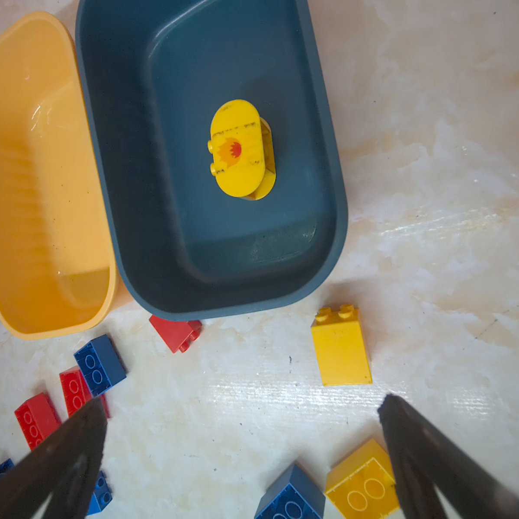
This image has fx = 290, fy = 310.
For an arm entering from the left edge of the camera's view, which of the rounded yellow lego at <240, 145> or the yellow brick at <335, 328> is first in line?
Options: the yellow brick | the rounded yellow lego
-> the rounded yellow lego
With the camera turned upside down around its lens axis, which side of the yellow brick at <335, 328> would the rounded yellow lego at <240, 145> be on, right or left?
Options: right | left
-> right
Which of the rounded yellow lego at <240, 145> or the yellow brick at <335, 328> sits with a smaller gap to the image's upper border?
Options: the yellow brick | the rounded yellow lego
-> the rounded yellow lego
